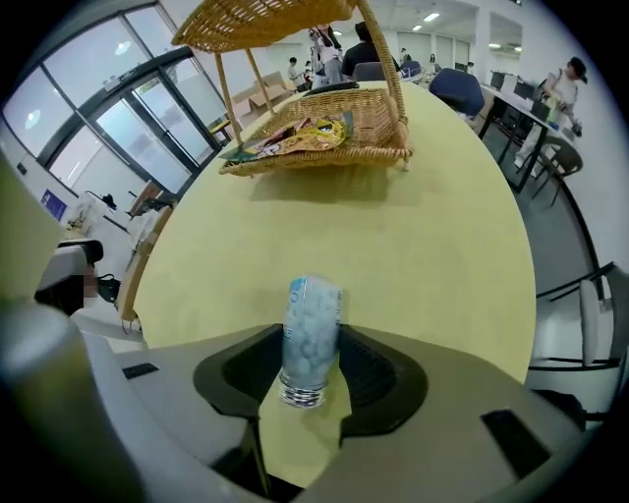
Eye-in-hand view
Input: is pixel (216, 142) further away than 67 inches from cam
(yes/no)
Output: Yes
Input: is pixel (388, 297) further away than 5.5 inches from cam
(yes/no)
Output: No
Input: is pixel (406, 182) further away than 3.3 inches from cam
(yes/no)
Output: Yes
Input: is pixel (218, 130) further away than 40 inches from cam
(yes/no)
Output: Yes
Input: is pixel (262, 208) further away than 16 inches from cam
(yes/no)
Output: No
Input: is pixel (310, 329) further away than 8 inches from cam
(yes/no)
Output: No
